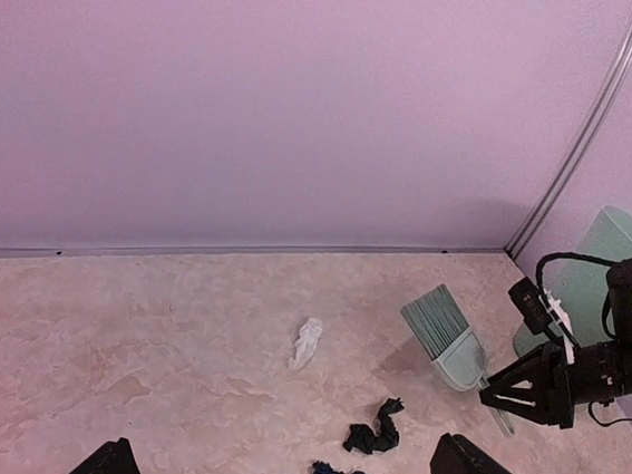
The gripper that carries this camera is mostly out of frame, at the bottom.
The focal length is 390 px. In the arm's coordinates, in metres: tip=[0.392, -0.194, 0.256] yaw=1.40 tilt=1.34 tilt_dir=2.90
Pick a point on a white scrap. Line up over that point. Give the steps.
White scrap: at (311, 331)
Spot straight below the gripper: below the image
Error right in the image ≈ 0.101 m
Error up in the image ≈ 0.257 m
Image right, in the arm's axes = (cos(yaw), sin(yaw)) = (cos(1.40), sin(1.40)) = (0.170, 0.985)
Image up, in the arm's axes = (-sin(yaw), cos(yaw)) = (-0.985, 0.170)
Move = error right * image right + error up * image up = 0.101 * (0.170, 0.985) + 0.257 * (-0.985, 0.170) = (-0.236, 0.143) m
Goal = tip + move = (0.392, -0.194) + (-0.236, 0.143) = (0.156, -0.051) m
Distance to move = sqrt((-0.236)^2 + 0.143^2) = 0.276 m
Lined up already (within 0.02 m)? 0.276 >= 0.02, so no
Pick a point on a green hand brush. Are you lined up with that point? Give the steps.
Green hand brush: at (435, 317)
Spot straight below the gripper: below the image
Error right in the image ≈ 0.212 m
Error up in the image ≈ 0.226 m
Image right, in the arm's axes = (cos(yaw), sin(yaw)) = (cos(1.40), sin(1.40)) = (0.170, 0.985)
Image up, in the arm's axes = (-sin(yaw), cos(yaw)) = (-0.985, 0.170)
Move = error right * image right + error up * image up = 0.212 * (0.170, 0.985) + 0.226 * (-0.985, 0.170) = (-0.187, 0.247) m
Goal = tip + move = (0.392, -0.194) + (-0.187, 0.247) = (0.205, 0.053) m
Distance to move = sqrt((-0.187)^2 + 0.247^2) = 0.310 m
Lined up (within 0.02 m)? 0.310 >= 0.02, so no
